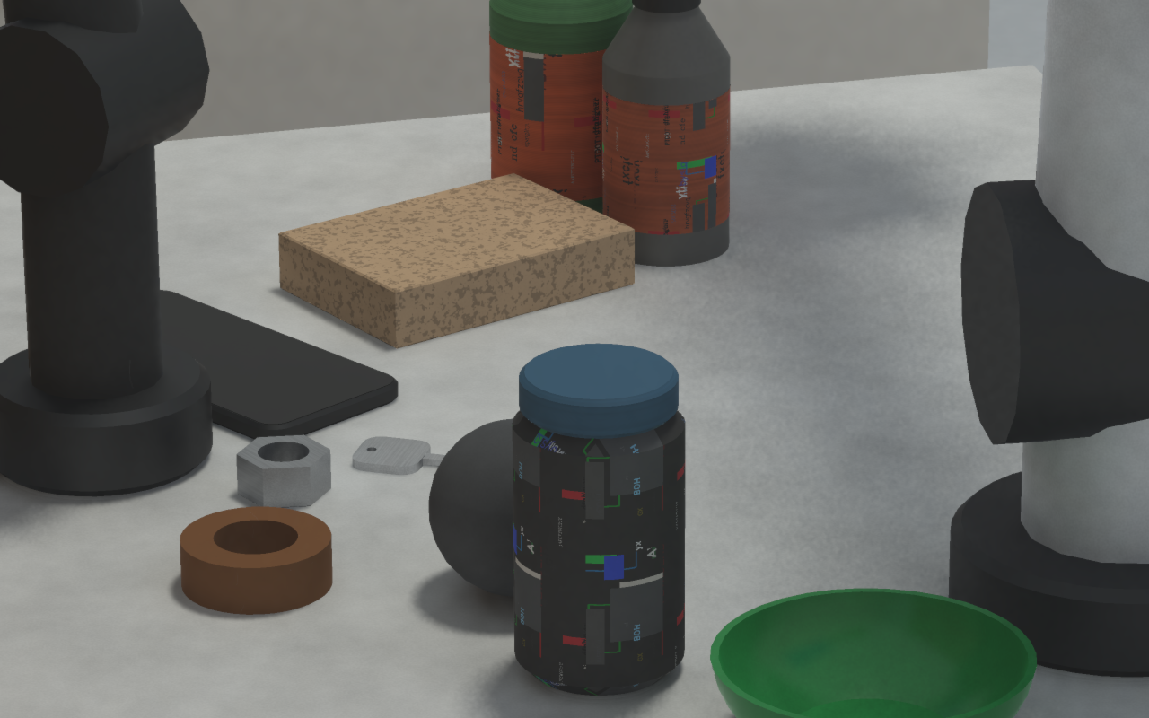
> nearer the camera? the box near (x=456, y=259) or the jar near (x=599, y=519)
the jar
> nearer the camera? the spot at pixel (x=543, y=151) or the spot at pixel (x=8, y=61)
the spot at pixel (x=8, y=61)
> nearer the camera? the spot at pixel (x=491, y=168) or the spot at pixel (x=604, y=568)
the spot at pixel (x=604, y=568)
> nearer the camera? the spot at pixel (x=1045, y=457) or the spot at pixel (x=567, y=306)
the spot at pixel (x=1045, y=457)
